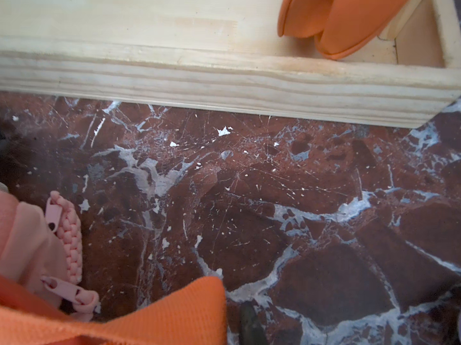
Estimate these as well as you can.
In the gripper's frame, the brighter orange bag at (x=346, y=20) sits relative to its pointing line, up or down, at 112 mm up.
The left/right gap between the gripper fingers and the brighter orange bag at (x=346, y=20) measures 63 mm to the right.
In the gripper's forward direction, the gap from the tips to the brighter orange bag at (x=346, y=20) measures 83 mm.
